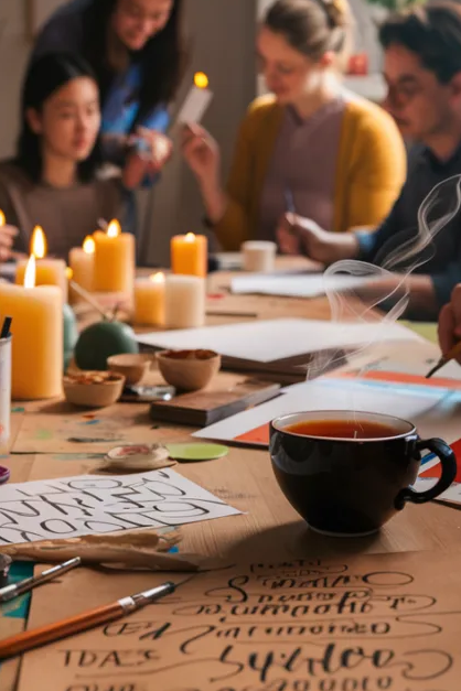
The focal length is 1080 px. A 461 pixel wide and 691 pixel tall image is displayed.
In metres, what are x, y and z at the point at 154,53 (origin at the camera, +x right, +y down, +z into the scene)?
(-0.25, -0.98, 3.57)

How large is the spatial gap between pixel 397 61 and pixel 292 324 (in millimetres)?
1028

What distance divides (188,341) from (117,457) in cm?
56

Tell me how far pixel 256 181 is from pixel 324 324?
76.1 inches

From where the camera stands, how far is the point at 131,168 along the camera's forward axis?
3290mm

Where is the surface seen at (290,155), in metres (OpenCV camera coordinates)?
(0.19, -0.60, 3.42)

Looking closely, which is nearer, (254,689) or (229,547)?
(254,689)

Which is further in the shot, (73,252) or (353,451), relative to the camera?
(73,252)

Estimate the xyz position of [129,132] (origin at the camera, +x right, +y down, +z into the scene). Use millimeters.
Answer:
(-338, -713, 3572)

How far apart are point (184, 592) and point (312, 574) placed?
0.09 m

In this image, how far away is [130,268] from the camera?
2033 millimetres

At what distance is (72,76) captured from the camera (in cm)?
295

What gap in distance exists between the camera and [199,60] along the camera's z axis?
4363mm

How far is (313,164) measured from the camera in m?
3.38

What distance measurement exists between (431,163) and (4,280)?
1.03 metres

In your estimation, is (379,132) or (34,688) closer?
(34,688)

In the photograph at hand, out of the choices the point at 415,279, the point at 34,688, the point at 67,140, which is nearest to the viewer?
the point at 34,688

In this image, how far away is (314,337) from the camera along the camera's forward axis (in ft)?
5.01

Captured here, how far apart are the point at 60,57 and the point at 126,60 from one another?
59 cm

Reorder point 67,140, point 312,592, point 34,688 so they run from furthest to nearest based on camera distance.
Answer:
point 67,140 > point 312,592 > point 34,688

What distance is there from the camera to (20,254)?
8.62ft

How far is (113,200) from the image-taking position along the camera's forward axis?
320 centimetres

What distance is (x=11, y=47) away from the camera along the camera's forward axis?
4.29m
